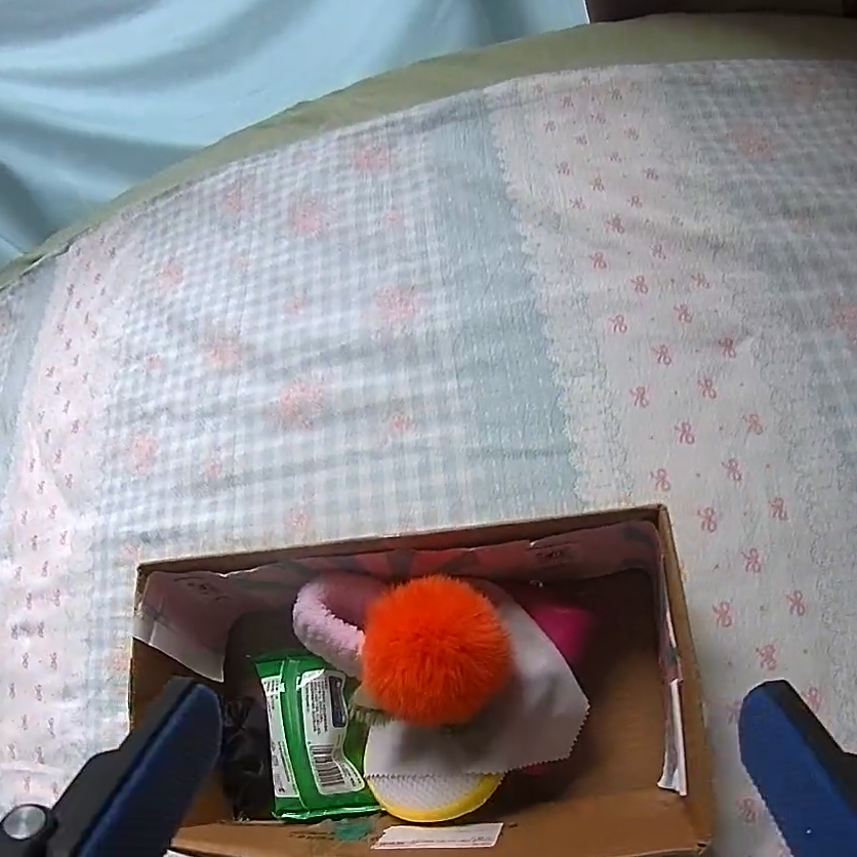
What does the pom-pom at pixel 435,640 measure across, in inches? About 2.8 in across.
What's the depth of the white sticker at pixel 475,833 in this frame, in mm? 296 mm.
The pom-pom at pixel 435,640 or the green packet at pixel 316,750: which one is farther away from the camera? My answer is the green packet.
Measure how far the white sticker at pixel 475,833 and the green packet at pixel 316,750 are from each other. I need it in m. It comes to 0.109 m.
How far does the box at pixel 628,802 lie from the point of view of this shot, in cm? 30.9 cm, roughly.
